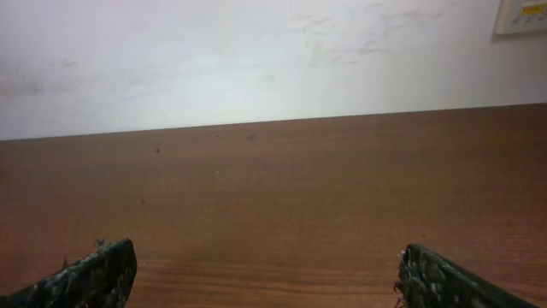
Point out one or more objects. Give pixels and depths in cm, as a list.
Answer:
- wall plate (521, 16): 48.0 cm
- white wall (257, 60): 57.1 cm

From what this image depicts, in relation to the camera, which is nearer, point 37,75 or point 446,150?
point 446,150

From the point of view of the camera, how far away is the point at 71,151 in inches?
24.45

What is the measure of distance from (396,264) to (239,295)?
15.9 centimetres

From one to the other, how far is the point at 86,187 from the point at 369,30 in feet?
1.916

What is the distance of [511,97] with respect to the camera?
55.3 cm

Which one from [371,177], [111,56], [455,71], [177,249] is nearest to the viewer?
[177,249]

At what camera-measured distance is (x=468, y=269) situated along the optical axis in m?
0.263

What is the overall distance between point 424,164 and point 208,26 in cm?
46.5

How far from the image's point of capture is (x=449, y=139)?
47.2 cm

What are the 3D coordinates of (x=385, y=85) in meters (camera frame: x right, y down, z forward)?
(0.236, -0.138, 0.568)

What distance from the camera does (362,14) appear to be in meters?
0.508

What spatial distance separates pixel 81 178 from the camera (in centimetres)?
50.8

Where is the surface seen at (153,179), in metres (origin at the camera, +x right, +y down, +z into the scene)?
(-0.202, 0.044, 0.474)

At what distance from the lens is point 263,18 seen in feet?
1.735

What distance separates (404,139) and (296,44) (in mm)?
273

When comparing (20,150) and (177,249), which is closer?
(177,249)

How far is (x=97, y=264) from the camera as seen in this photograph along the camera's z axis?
0.074 m
